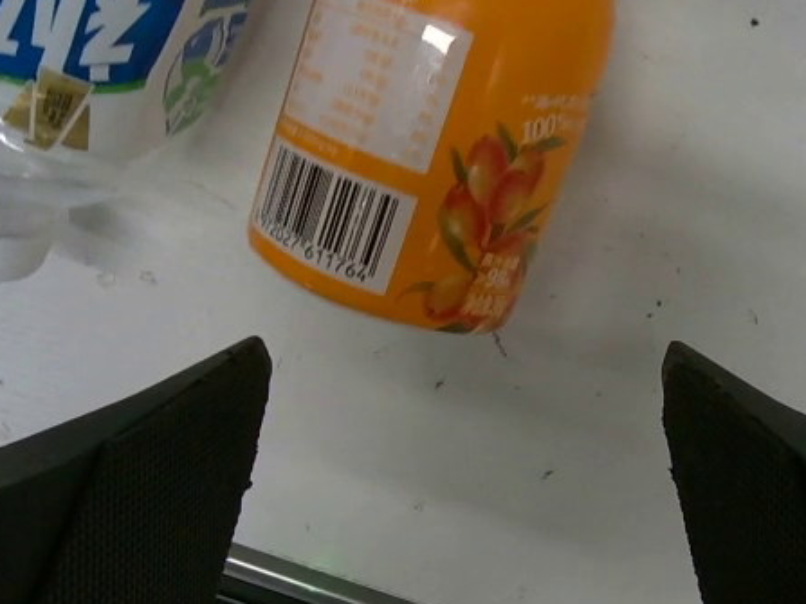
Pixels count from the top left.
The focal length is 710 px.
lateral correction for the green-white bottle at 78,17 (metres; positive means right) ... -0.07
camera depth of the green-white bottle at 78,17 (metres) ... 0.13
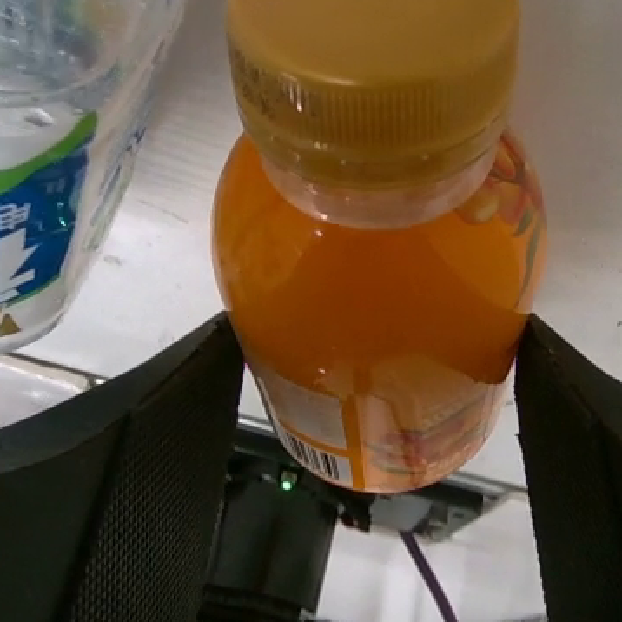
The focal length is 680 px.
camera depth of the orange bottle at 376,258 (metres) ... 0.11
